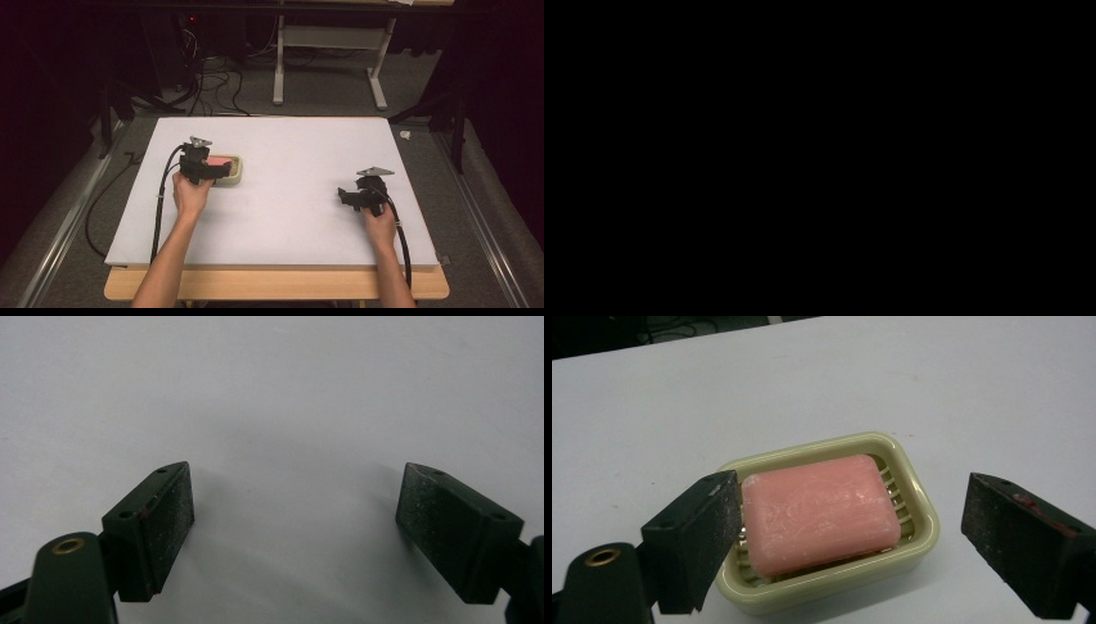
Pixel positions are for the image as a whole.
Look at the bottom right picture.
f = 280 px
How long does the pink soap bar at (x=818, y=511) measure from end to end? Tell me briefly. around 7.3 cm
width of the pink soap bar at (x=818, y=511)? Tell me briefly. Something like 5.2 cm.
